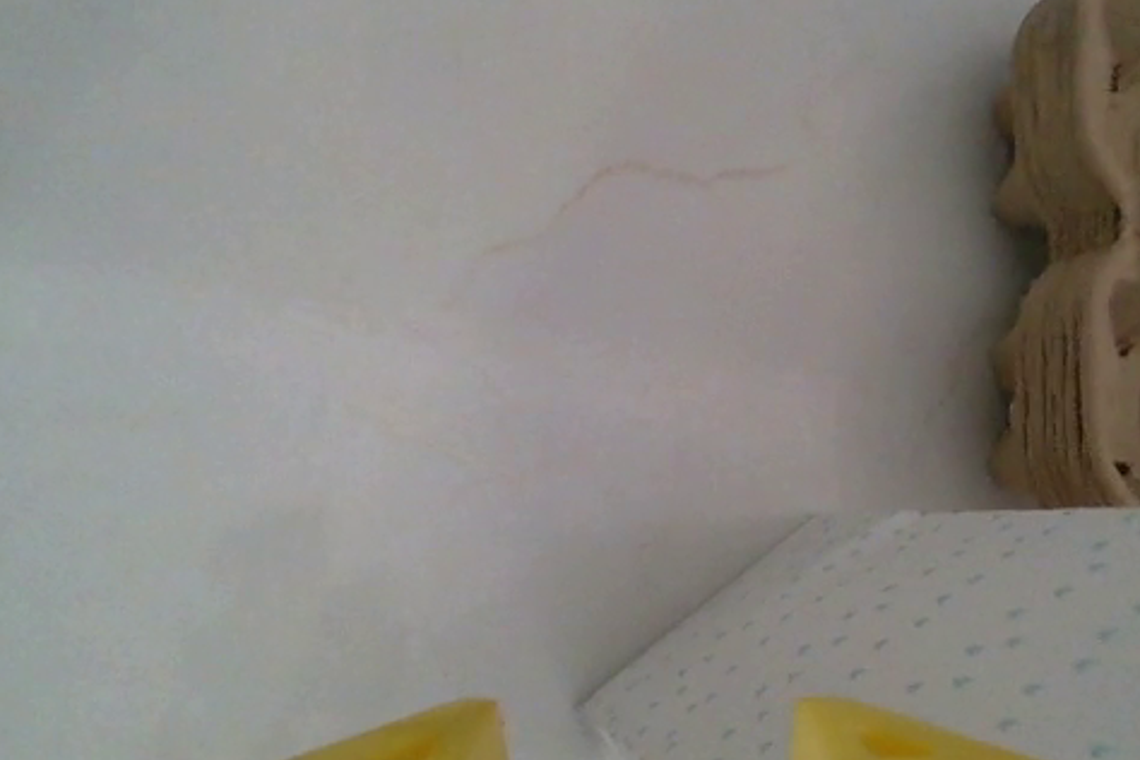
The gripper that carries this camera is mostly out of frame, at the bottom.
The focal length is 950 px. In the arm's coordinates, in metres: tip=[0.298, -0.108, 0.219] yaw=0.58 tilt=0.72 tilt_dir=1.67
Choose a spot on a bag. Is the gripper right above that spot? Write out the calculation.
Bag: pixel (1064, 636)
Spot straight below the gripper: (390, 628)
Offset right in the picture: about 0.103 m
Offset up in the picture: about 0.003 m
Picture right, in the arm's axes = (cos(yaw), sin(yaw)) = (cos(0.58), sin(0.58)) = (0.836, 0.548)
Picture up, in the arm's axes = (-sin(yaw), cos(yaw)) = (-0.548, 0.836)
Move = offset right * picture right + offset up * picture up = 0.103 * (0.836, 0.548) + 0.003 * (-0.548, 0.836) = (0.084, 0.059) m
New position = tip + move = (0.298, -0.108) + (0.084, 0.059) = (0.382, -0.049) m
Distance to move = sqrt(0.084^2 + 0.059^2) = 0.103 m
Lined up (within 0.02 m)? 0.103 >= 0.02, so no
